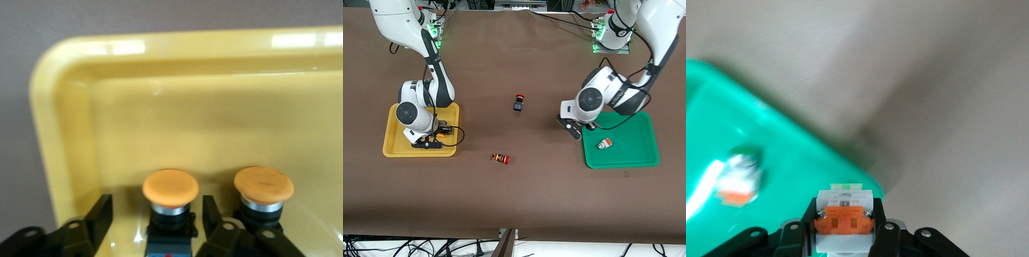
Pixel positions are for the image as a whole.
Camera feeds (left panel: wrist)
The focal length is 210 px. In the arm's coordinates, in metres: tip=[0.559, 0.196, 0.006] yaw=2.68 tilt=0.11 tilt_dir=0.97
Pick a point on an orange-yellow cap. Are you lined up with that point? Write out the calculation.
Orange-yellow cap: pixel (170, 188)
Going straight down, the gripper lands at: (159, 204)
Gap right in the image ≈ 0.009 m
Gap up in the image ≈ 0.021 m
Image right, in the arm's axes = (cos(yaw), sin(yaw)) = (cos(2.68), sin(2.68)) = (-0.895, 0.445)
Image up, in the arm's axes = (-sin(yaw), cos(yaw)) = (-0.445, -0.895)
Move = gap right × image right + gap up × image up = 0.009 × (-0.895, 0.445) + 0.021 × (-0.445, -0.895) = (-0.017, -0.015) m
Goal = tip + move = (0.559, 0.196) + (-0.017, -0.015) = (0.542, 0.181) m
Length of the move = √((-0.017)² + (-0.015)²) = 0.023 m
Lined up (within 0.02 m)? 0.023 ≥ 0.02, so no
